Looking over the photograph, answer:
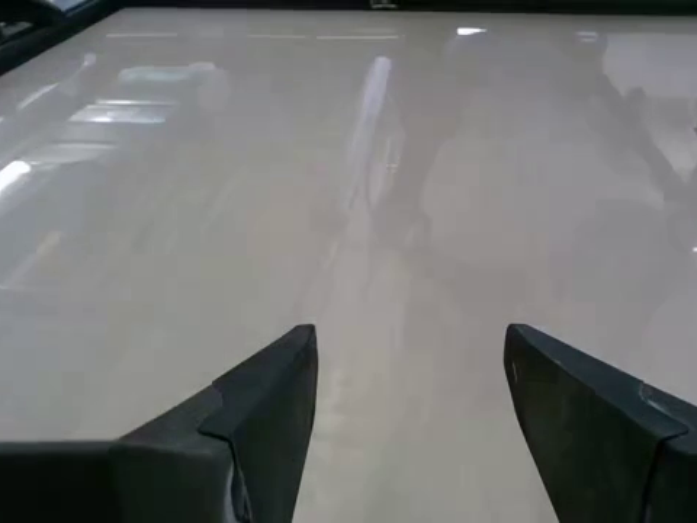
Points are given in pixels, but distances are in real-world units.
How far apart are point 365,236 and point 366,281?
0.032m

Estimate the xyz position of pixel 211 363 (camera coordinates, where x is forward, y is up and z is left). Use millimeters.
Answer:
(192, -41, 55)

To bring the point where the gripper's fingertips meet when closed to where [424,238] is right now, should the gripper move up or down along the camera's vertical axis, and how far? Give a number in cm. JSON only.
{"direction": "up", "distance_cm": 3.1}

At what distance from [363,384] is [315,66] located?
311 mm

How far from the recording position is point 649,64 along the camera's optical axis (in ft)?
1.232

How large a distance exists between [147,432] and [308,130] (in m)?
0.287

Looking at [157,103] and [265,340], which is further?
[157,103]

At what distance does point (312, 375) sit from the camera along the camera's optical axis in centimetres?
9.9

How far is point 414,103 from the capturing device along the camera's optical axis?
1.135 feet

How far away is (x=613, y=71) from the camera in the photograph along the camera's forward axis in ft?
1.207

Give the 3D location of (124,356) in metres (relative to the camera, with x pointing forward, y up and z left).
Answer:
(0.197, -0.039, 0.093)

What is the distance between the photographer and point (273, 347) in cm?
9.3

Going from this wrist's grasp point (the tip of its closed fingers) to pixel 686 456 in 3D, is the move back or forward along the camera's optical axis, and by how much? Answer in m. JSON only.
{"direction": "back", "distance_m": 0.057}

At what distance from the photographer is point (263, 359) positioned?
8.6 centimetres

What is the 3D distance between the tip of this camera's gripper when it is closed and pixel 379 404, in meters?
0.073

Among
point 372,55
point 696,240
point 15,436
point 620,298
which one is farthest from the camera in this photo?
point 372,55

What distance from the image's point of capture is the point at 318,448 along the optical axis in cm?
16.3

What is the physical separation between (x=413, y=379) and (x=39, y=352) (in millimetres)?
157

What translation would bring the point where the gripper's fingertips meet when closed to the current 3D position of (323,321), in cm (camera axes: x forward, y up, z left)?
(9.5, -0.6, 2.5)

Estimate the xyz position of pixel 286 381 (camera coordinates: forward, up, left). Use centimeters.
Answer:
(8.1, -2.0, 1.0)

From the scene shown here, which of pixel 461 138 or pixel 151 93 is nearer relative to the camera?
pixel 461 138

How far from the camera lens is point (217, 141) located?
321mm

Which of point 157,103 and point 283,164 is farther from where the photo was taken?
point 157,103

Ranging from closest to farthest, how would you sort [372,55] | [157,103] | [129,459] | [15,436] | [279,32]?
[129,459]
[15,436]
[157,103]
[372,55]
[279,32]

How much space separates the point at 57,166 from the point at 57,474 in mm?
329

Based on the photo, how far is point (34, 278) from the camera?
23.5cm
